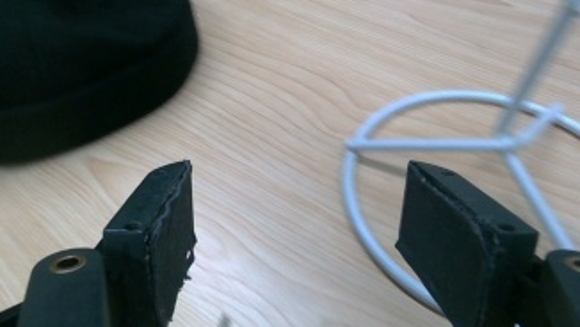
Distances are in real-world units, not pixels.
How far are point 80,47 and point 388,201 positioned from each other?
175 mm

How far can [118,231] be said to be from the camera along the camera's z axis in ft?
0.21

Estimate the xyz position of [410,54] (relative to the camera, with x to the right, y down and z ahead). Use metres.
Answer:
(0.079, -0.072, 0.260)

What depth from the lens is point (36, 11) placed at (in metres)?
0.20

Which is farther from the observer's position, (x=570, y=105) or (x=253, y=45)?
(x=253, y=45)

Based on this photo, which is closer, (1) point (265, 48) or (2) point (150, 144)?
(2) point (150, 144)

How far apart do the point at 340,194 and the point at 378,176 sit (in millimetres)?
22

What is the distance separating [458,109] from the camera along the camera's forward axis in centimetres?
22.4

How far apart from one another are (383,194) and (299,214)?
0.136 feet

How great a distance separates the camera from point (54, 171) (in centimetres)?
20.5

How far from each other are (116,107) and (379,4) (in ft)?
0.69

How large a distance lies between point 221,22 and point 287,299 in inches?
8.81

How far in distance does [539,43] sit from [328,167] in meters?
0.18

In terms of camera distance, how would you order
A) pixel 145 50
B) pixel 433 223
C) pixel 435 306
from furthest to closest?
pixel 145 50 > pixel 435 306 > pixel 433 223

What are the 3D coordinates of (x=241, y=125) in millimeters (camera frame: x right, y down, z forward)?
(-29, -22, 223)

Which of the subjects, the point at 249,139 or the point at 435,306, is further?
the point at 249,139

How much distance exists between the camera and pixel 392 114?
22.1 cm

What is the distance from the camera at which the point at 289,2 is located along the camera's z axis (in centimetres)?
31.2

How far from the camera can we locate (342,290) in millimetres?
159

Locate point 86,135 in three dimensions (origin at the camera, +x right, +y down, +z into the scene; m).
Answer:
(-0.116, -0.016, 0.211)

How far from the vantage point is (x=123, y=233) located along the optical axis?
0.215 ft

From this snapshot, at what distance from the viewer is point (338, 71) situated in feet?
0.82

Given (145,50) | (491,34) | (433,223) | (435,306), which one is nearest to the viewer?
(433,223)
